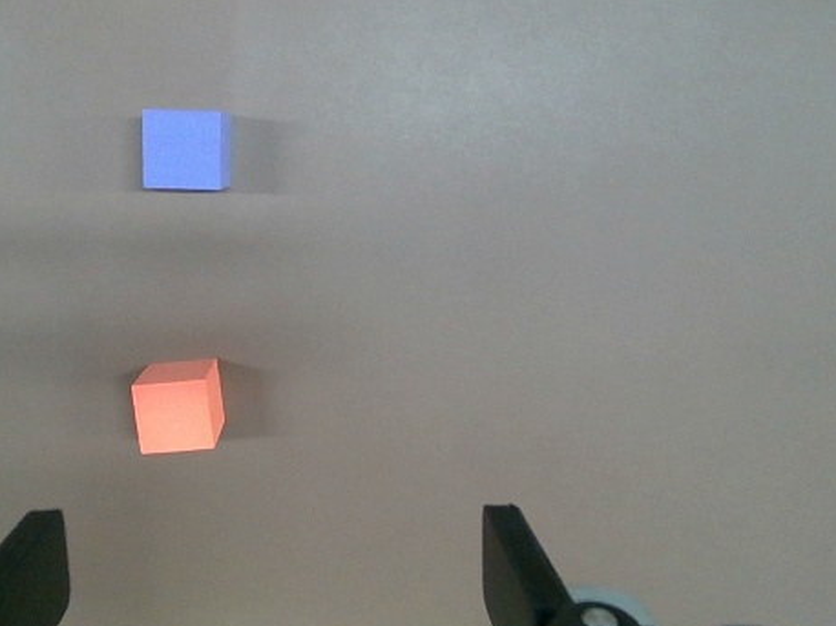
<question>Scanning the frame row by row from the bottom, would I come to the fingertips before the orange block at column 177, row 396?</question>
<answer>Yes</answer>
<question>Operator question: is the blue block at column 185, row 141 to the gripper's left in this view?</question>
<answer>Yes</answer>
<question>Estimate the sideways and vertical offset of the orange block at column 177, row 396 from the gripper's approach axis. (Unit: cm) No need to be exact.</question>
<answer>10 left / 10 down</answer>
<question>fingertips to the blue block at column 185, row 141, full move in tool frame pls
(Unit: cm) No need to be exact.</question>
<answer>9 left / 11 up / 39 forward</answer>
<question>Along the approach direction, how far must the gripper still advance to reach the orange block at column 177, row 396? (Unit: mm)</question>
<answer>406</answer>
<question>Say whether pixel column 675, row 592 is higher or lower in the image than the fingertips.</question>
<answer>Lower</answer>
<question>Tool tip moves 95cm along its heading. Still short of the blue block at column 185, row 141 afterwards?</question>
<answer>No</answer>
